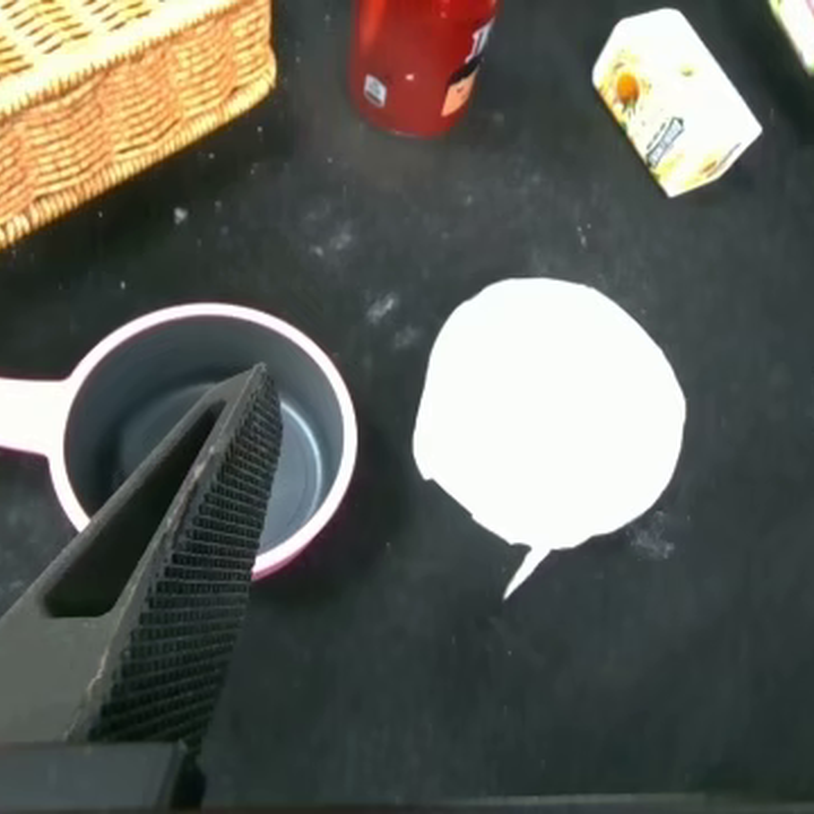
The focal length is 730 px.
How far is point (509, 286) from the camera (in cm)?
29.1
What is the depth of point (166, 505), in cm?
8.9
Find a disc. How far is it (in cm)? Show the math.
Position in the image: (550, 419)
Opposite edges: (465, 301), (621, 529)
Apparent size = √((621 − 465)² + (529 − 301)²) = 276 px
Physical size ≈ 10.4 cm
Distance = focal length × physical size / apparent size = 730 × 10.4 / 276 = 27.5 cm
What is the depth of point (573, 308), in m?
0.295
